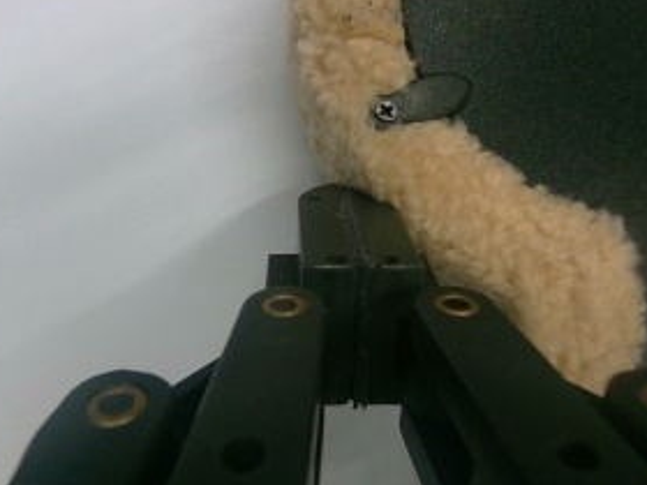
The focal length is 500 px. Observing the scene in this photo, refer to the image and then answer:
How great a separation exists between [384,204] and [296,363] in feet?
0.160

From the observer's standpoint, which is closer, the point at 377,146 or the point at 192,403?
the point at 192,403

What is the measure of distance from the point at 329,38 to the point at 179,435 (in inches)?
3.49

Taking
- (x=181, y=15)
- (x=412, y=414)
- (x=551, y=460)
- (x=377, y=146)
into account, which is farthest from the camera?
(x=181, y=15)

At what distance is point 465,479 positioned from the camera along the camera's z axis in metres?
0.065

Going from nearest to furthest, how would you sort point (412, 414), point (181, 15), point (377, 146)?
point (412, 414), point (377, 146), point (181, 15)

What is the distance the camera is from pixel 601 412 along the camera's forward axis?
0.205 ft

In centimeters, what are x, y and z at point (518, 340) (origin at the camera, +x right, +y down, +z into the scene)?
(2.7, 1.4, 7.0)

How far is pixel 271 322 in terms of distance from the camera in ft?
0.235

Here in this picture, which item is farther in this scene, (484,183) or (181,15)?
(181,15)

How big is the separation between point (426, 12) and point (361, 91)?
0.025 m

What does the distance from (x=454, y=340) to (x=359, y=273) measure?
0.020 metres

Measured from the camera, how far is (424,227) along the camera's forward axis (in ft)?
0.340

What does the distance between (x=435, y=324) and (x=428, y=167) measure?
1.80 inches

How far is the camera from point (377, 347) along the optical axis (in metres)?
0.084

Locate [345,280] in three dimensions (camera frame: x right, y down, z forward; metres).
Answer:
(0.003, 0.006, 0.082)

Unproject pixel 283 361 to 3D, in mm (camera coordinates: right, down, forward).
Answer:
(-5, 15, 64)

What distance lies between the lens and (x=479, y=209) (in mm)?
107

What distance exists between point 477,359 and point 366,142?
5.7 centimetres

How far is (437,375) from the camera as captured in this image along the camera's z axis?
6.8cm

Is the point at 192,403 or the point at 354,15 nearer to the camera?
the point at 192,403

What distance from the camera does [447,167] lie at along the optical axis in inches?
4.28

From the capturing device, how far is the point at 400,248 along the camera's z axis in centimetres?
8.6
